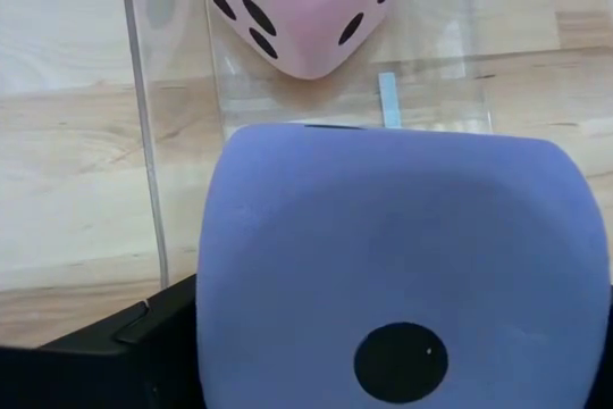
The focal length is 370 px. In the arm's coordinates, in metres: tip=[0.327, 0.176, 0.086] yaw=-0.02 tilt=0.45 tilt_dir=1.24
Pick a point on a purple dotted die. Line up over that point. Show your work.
Purple dotted die: pixel (401, 261)
Spot straight below the gripper: (385, 272)
Error right in the image ≈ -0.008 m, ignoring height (the point only appears right of the landing spot because of the viewpoint)
Error up in the image ≈ 0.006 m
Image right, in the arm's axes = (cos(yaw), sin(yaw)) = (cos(-0.02), sin(-0.02)) = (1.000, -0.020)
Image up, in the arm's axes = (-sin(yaw), cos(yaw)) = (0.020, 1.000)
Move = error right × image right + error up × image up = -0.008 × (1.000, -0.020) + 0.006 × (0.020, 1.000) = (-0.008, 0.006) m
New position = tip + move = (0.327, 0.176) + (-0.008, 0.006) = (0.319, 0.182) m
Distance to move = √((-0.008)² + 0.006²) = 0.010 m
Lined up to begin with (within 0.02 m)? 0.010 < 0.02, so yes
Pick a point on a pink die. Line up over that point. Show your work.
Pink die: pixel (304, 27)
Spot straight below the gripper: (385, 272)
Error right in the image ≈ -0.025 m
Error up in the image ≈ 0.087 m
Image right, in the arm's axes = (cos(yaw), sin(yaw)) = (cos(-0.02), sin(-0.02)) = (1.000, -0.020)
Image up, in the arm's axes = (-sin(yaw), cos(yaw)) = (0.020, 1.000)
Move = error right × image right + error up × image up = -0.025 × (1.000, -0.020) + 0.087 × (0.020, 1.000) = (-0.023, 0.087) m
New position = tip + move = (0.327, 0.176) + (-0.023, 0.087) = (0.304, 0.263) m
Distance to move = √((-0.023)² + 0.087²) = 0.090 m
Lined up to begin with (within 0.02 m)? 0.090 ≥ 0.02, so no
